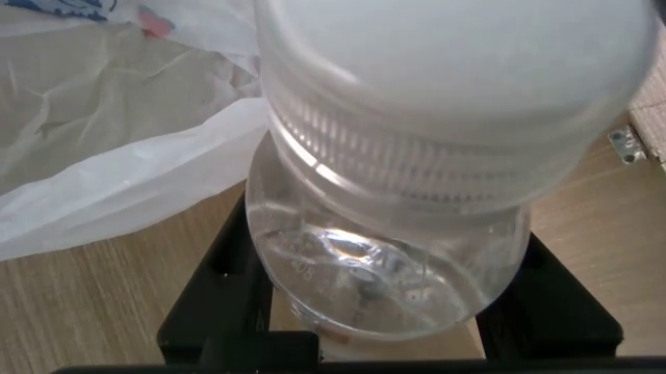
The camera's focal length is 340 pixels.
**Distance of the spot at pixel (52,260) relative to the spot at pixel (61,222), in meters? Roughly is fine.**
0.02 m

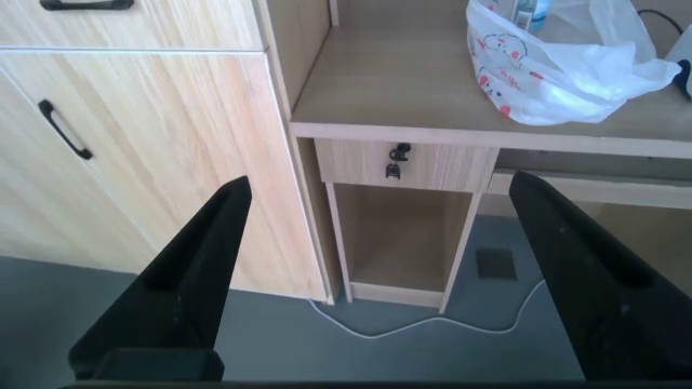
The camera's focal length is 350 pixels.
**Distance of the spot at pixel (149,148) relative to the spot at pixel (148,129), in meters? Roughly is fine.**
0.05 m

